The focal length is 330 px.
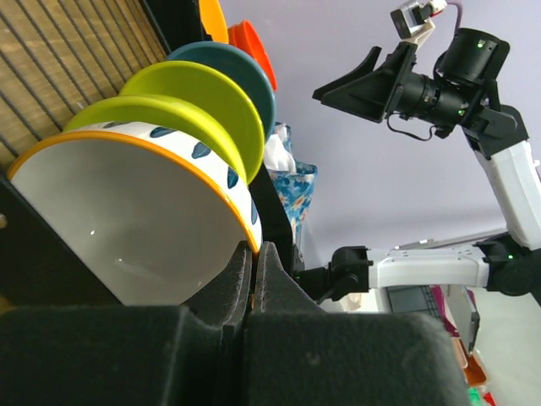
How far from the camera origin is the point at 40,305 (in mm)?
146

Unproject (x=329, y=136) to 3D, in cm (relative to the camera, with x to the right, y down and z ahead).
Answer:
(13.4, -16.7, 78.6)

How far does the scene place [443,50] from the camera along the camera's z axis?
660mm

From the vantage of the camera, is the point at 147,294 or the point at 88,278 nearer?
the point at 88,278

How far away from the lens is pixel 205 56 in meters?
0.288

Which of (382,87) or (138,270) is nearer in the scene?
(138,270)

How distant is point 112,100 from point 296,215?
442 millimetres

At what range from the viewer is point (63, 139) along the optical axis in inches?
4.67

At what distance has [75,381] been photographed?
0.098 ft

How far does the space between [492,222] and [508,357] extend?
1974mm

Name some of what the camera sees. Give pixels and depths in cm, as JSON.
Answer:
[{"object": "white bowl", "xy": [128, 220], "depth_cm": 16.6}]

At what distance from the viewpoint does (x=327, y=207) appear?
90.8 centimetres

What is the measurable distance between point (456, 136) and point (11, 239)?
0.829m

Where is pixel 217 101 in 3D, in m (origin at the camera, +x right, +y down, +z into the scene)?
(-0.039, -0.075, 0.233)

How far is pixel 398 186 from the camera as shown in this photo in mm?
844

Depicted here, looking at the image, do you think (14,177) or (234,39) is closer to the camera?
(14,177)

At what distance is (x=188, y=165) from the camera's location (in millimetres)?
119

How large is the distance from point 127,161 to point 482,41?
0.478 meters
